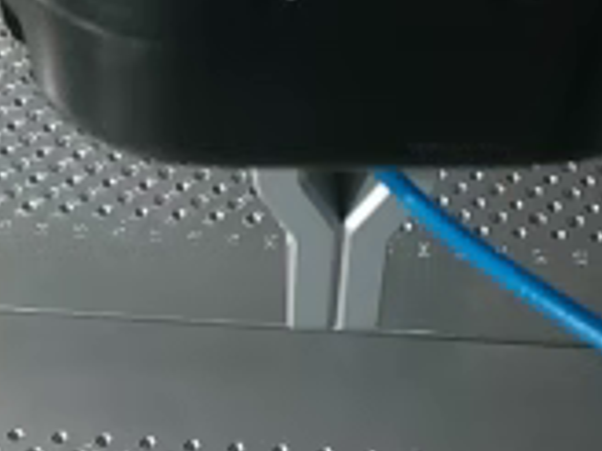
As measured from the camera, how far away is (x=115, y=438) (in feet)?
1.625

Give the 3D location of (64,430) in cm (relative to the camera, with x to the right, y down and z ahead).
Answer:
(-10.7, 9.3, 49.7)

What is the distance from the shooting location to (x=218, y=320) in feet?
1.778

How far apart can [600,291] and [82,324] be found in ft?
0.845

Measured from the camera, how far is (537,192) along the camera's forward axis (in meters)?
0.610

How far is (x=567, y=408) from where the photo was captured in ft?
1.703

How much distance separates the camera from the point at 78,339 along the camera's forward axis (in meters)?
0.530

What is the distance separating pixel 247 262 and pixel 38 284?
4.17 inches

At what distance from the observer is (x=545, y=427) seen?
20.14 inches

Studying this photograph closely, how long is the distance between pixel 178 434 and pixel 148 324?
6.4 cm

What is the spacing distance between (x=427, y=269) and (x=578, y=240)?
0.083 m

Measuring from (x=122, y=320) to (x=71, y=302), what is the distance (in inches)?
1.11

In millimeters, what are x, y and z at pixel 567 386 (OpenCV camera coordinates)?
(124, 76, 527)

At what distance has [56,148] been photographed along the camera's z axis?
24.20 inches

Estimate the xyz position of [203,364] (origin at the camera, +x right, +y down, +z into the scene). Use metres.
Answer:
(-0.046, 0.066, 0.524)

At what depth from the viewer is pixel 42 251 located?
22.27 inches

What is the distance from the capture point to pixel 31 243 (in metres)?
0.568

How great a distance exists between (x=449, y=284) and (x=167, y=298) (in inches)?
5.60
